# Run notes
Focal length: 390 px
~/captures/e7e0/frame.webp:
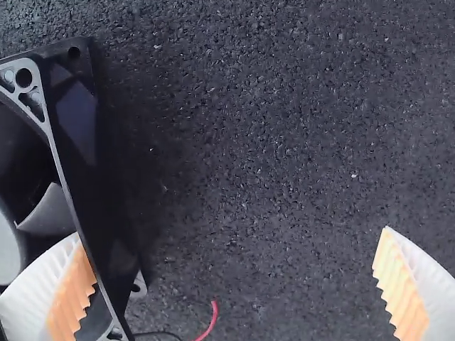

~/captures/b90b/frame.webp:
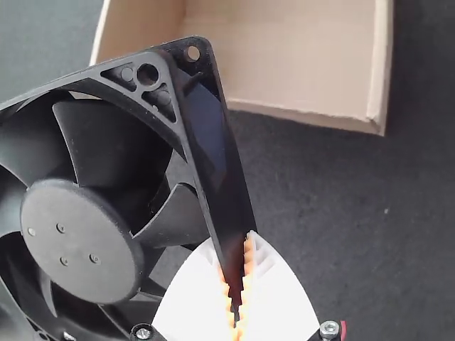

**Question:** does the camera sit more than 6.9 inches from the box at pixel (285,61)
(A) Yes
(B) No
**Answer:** (A) Yes

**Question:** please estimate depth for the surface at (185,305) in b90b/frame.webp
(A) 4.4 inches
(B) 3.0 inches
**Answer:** (A) 4.4 inches

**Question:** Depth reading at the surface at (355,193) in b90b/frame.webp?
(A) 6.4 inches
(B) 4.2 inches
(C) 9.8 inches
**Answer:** (C) 9.8 inches

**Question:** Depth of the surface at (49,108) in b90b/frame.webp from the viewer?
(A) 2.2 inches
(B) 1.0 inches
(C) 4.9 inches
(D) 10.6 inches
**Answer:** (C) 4.9 inches

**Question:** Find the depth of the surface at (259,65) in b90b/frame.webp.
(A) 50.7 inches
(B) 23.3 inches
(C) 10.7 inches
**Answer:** (C) 10.7 inches

